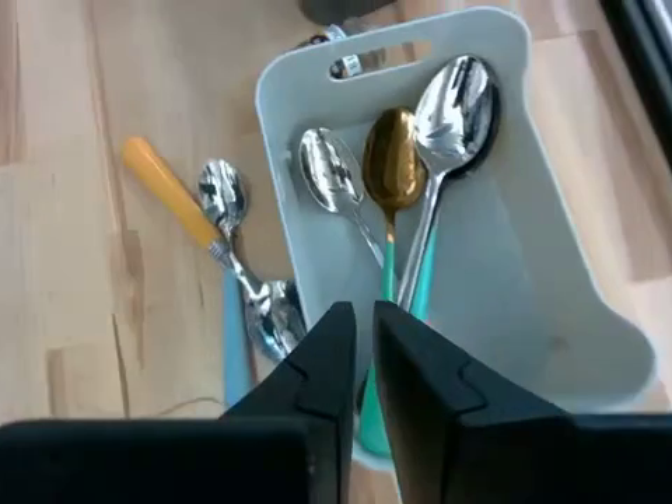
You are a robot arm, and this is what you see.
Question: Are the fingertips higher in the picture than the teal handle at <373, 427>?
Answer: Yep

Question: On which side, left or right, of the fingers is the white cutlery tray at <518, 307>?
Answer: Right

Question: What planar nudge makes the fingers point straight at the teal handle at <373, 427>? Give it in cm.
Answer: Right 0.8 centimeters / down 8.3 centimeters

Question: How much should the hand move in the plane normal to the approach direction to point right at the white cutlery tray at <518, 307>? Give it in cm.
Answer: Right 10.0 centimeters / down 6.9 centimeters

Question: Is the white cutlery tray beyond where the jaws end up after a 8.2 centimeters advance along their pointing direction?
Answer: Yep

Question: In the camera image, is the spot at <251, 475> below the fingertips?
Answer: Yep

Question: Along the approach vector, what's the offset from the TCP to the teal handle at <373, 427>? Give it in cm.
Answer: Roughly 5.9 centimeters

